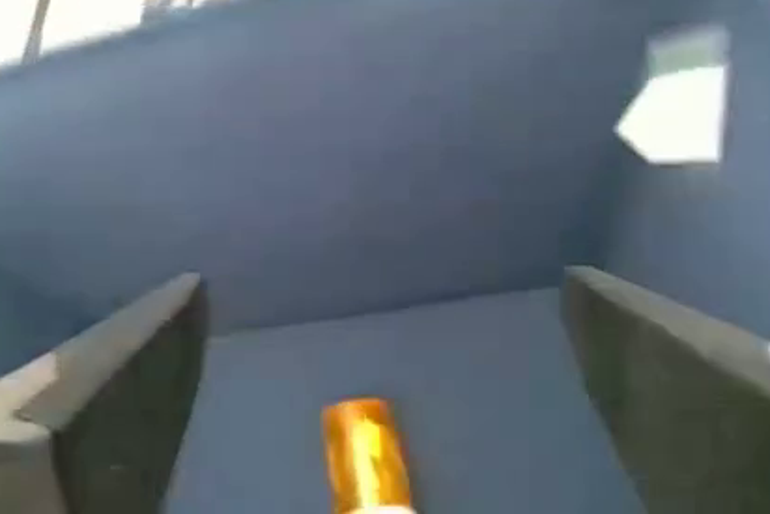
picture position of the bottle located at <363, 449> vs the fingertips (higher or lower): lower
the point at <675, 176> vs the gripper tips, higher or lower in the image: higher
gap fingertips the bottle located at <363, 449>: 25.1 centimeters
